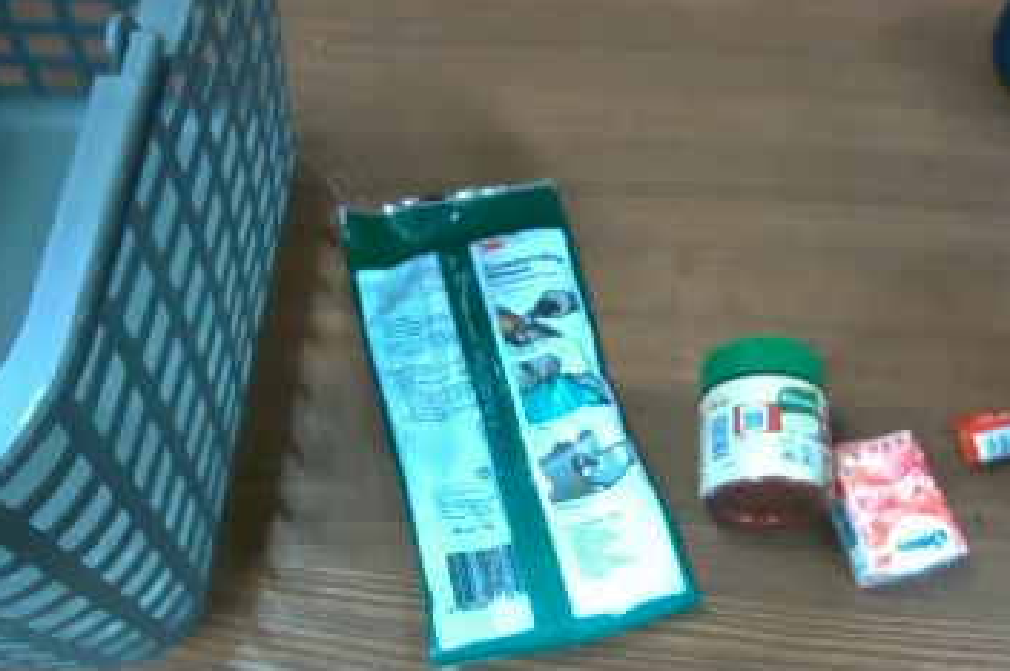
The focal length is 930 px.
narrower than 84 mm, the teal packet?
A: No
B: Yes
A: No
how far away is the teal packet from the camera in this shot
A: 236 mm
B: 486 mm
B: 486 mm
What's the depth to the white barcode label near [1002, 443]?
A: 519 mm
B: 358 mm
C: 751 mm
A: 519 mm
